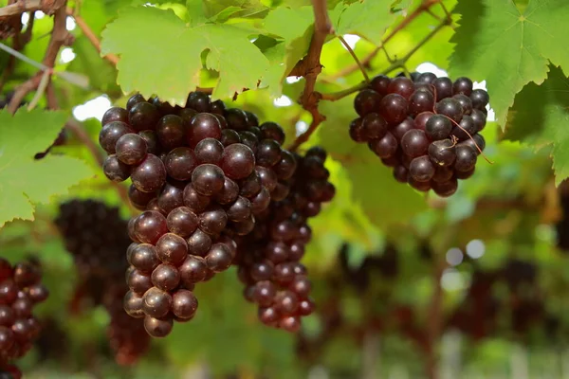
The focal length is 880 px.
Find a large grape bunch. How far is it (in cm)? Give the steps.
Position in the image: (189, 194)
Edges: (155, 336), (211, 101)
Apparent span = sqrt((211 - 155)^2 + (336 - 101)^2) = 242 px
Actual span ≈ 14.9 cm
Depth = focal length * actual span / apparent span = 880 * 14.9 / 242 = 54.2 cm
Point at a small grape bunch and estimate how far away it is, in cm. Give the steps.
Position in the image: (423, 128)
Edges: (354, 100), (481, 152)
Apparent span = sqrt((481 - 354)^2 + (152 - 100)^2) = 137 px
Actual span ≈ 9.2 cm
Depth = focal length * actual span / apparent span = 880 * 9.2 / 137 = 59.1 cm
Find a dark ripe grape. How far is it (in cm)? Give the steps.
Position in the image: (149, 174)
Edges: (139, 189), (159, 158)
Apparent span = sqrt((159 - 139)^2 + (189 - 158)^2) = 37 px
Actual span ≈ 2.3 cm
Depth = focal length * actual span / apparent span = 880 * 2.3 / 37 = 54.7 cm
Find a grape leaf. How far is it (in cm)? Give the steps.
Position in the image: (179, 54)
Edges: (101, 43), (266, 67)
Apparent span = sqrt((266 - 101)^2 + (67 - 43)^2) = 167 px
Actual span ≈ 10.2 cm
Depth = focal length * actual span / apparent span = 880 * 10.2 / 167 = 53.7 cm
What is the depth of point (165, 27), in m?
0.546
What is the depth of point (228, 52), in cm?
54.4
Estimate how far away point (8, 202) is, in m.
0.600
